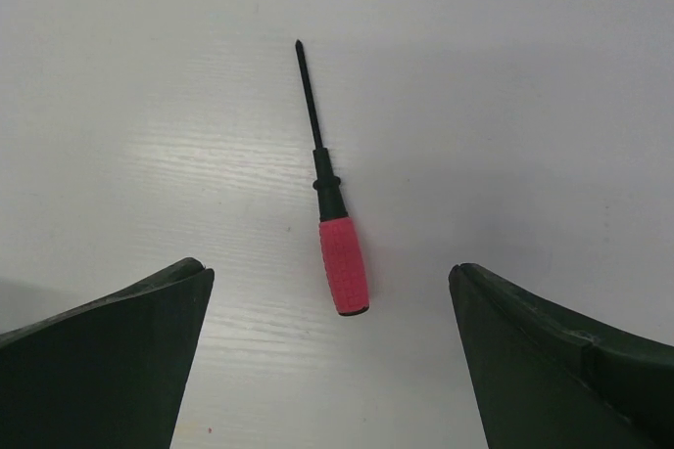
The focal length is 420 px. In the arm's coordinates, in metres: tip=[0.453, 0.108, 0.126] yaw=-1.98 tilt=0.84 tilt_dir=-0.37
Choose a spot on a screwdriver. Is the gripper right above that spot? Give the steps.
Screwdriver: pixel (337, 231)
Spot straight below the gripper: (337, 239)
Offset right in the picture ≈ 0.000 m
Offset up in the picture ≈ 0.004 m
Picture right, in the arm's axes = (cos(yaw), sin(yaw)) = (cos(-1.98), sin(-1.98)) = (-0.398, -0.917)
Picture up, in the arm's axes = (-sin(yaw), cos(yaw)) = (0.917, -0.398)
Move = offset right · picture right + offset up · picture up = 0.000 · (-0.398, -0.917) + 0.004 · (0.917, -0.398) = (0.004, -0.002) m
Goal = tip + move = (0.453, 0.108) + (0.004, -0.002) = (0.457, 0.106) m
Length of the move = √(0.004² + (-0.002)²) = 0.004 m
Lined up (within 0.02 m)? 0.004 < 0.02, so yes
